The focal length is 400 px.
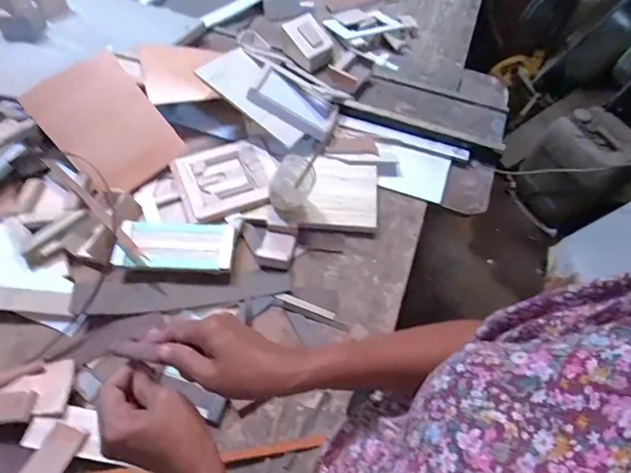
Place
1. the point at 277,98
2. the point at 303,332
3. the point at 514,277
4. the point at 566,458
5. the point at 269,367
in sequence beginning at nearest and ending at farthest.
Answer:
the point at 566,458
the point at 269,367
the point at 303,332
the point at 277,98
the point at 514,277

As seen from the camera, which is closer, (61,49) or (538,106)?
(61,49)

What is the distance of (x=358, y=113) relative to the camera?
0.808 meters

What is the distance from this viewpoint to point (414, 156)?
80.1 centimetres

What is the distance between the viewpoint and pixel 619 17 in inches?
58.98

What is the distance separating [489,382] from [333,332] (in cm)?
36.6

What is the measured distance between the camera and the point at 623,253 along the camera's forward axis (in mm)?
1321

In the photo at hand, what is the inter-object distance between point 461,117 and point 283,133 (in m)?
0.374

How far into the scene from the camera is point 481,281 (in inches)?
58.46

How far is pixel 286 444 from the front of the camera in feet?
1.689

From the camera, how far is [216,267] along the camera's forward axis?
61.5 cm

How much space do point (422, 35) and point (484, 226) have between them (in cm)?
77.4

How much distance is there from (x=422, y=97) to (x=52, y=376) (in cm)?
82.7

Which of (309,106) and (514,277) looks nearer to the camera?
(309,106)

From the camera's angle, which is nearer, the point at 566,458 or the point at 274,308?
the point at 566,458

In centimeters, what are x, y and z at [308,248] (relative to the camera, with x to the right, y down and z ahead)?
(-1.2, 2.1, 67.4)

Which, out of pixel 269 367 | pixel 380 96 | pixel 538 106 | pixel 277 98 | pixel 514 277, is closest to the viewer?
pixel 269 367

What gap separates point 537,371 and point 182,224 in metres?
0.557

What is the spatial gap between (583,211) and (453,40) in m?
1.012

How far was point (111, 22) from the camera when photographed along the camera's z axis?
860 millimetres

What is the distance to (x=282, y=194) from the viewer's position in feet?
2.072

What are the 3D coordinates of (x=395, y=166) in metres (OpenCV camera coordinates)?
(0.148, -0.129, 0.744)

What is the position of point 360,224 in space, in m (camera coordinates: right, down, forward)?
(0.077, -0.020, 0.685)
